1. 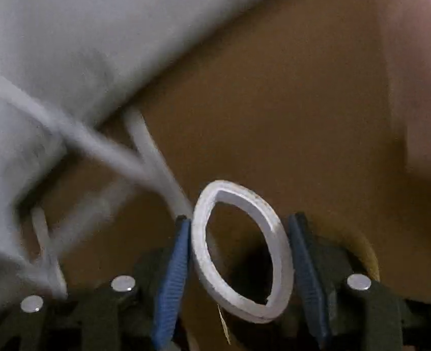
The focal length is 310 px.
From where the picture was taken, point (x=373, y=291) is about 2.8 in away.
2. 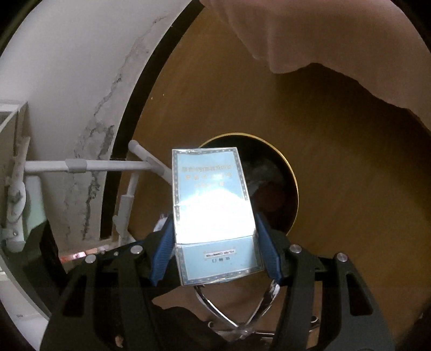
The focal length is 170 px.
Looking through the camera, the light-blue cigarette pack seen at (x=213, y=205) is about 4.6 in away.
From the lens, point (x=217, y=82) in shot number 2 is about 22.3 in away.
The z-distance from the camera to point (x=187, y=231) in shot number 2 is 4.1 in.
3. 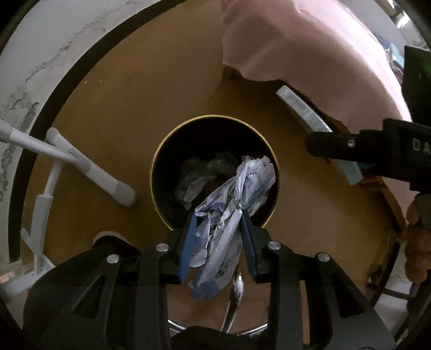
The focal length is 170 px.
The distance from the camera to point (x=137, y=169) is 18.7 in.
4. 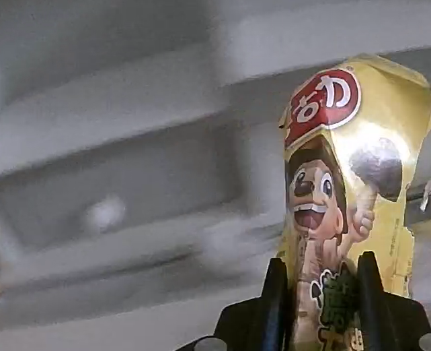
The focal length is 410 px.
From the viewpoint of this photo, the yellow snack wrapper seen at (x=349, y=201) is 4.4 in away.
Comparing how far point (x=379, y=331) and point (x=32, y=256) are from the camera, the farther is point (x=32, y=256).
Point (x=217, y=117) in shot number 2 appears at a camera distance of 22.5 in.
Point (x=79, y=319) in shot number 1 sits 2.8 in from the camera.
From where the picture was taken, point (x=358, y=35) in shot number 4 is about 11.5 in away.
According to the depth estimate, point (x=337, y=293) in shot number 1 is 2.9 in from the camera.
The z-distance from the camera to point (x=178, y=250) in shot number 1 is 3.9 in.
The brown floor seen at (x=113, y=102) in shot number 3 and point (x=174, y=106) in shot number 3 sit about 9.6 in from each other.
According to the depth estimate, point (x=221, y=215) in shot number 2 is 4.5 in from the camera.
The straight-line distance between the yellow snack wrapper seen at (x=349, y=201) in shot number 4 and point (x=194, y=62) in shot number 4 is 11.1 in.
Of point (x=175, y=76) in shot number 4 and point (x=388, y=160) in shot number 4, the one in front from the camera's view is point (x=388, y=160) in shot number 4.
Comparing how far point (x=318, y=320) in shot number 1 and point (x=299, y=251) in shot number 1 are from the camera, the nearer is point (x=318, y=320) in shot number 1.
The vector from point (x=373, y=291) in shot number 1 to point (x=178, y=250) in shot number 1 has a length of 2.4 in.
